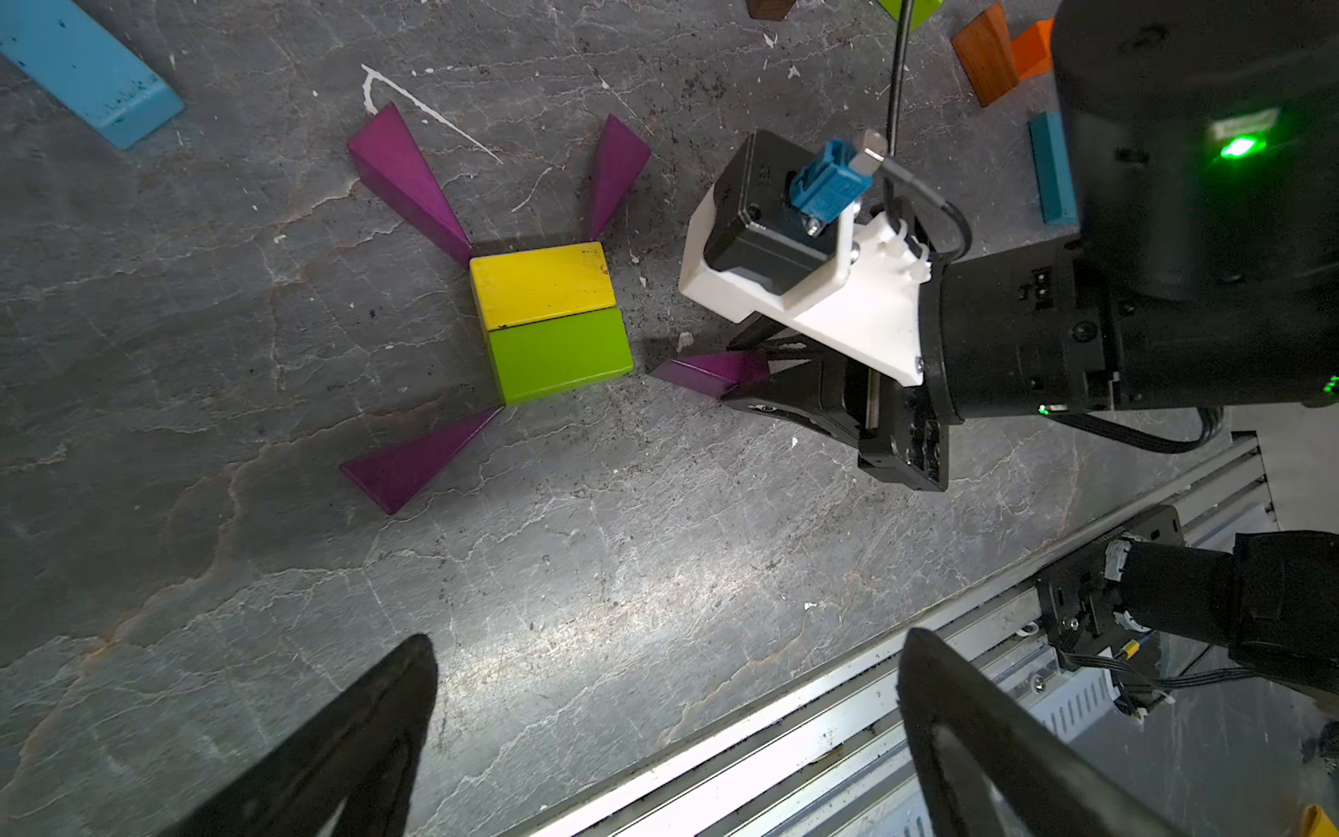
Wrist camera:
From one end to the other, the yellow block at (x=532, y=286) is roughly 6.0 centimetres.
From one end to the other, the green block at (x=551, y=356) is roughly 6.0 centimetres.
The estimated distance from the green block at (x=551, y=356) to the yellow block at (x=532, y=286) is 3.0 centimetres.
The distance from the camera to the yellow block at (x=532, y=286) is 20.6 centimetres.
